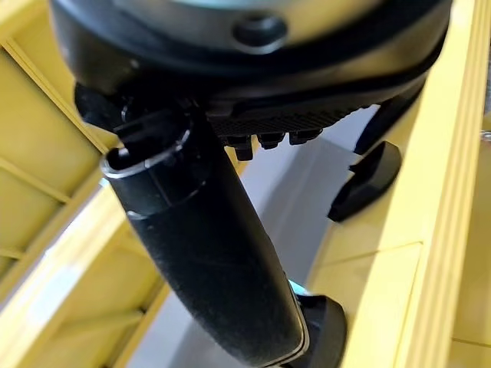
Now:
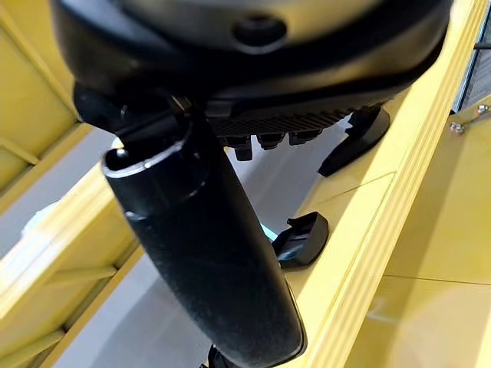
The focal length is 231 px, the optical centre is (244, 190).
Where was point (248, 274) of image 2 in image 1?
on the gripper
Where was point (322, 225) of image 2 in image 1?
[336, 316]
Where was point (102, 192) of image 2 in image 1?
[15, 345]
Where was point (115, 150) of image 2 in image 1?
on the gripper
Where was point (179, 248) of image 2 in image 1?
on the gripper
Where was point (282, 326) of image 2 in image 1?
on the gripper
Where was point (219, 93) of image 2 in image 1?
on the gripper
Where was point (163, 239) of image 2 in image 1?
on the gripper
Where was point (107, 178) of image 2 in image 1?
on the gripper
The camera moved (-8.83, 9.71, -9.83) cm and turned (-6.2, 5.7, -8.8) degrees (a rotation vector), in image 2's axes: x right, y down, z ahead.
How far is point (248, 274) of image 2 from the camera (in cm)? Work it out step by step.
Match in image 1: it moves with the camera, so can't triangulate
Estimated depth ~ 6.9 cm
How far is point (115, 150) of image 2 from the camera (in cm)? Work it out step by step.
Match in image 1: it moves with the camera, so can't triangulate
Estimated depth ~ 6.2 cm
